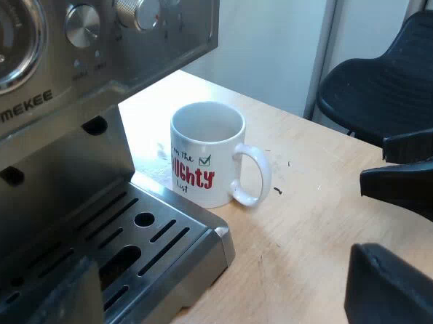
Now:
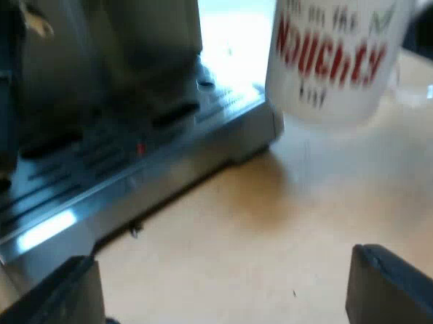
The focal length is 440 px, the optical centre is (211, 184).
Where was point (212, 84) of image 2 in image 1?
[150, 217]
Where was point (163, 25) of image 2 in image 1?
[87, 159]
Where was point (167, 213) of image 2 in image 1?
out of view
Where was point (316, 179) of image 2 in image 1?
[277, 307]
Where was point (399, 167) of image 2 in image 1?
hidden
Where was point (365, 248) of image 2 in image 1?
on the gripper
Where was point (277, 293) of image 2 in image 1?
out of view
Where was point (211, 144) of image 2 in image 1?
[159, 301]
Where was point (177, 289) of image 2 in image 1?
out of view
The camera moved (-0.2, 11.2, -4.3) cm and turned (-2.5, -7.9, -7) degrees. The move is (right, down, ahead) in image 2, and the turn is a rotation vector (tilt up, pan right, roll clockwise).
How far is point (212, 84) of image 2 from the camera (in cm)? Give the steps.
Match in image 1: (150, 217)
Lens distortion: small
Without the rotation = (150, 217) rotated by (2.5, 7.9, 7) degrees = (209, 194)
Disparity in y = 194 - 84 = 110 px
Pixels from centre = 194 - 184 = 10 px
Depth = (focal length · move down - pixels from centre · move ahead) / disparity = (440 · 11.2 - 10 · (-4.3)) / 110 = (4928 - (-43)) / 110 = 4971 / 110 = 45.2 cm
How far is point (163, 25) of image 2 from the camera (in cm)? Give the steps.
Match in image 1: (87, 159)
Lens distortion: small
Without the rotation = (87, 159) rotated by (2.5, 7.9, 7) degrees = (155, 130)
Disparity in y = 130 - 25 = 105 px
Pixels from centre = 130 - 184 = -54 px
Depth = (focal length · move down - pixels from centre · move ahead) / disparity = (440 · 11.2 - (-54) · (-4.3)) / 105 = (4928 - 232.2) / 105 = 4695.8 / 105 = 44.7 cm
